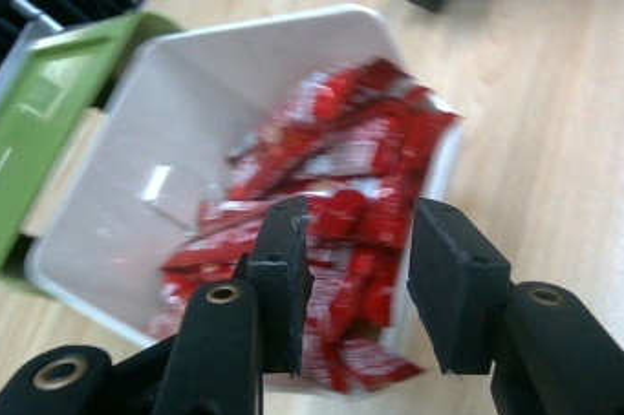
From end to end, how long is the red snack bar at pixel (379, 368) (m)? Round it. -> 0.02 meters
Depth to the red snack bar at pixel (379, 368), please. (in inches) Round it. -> 5 inches
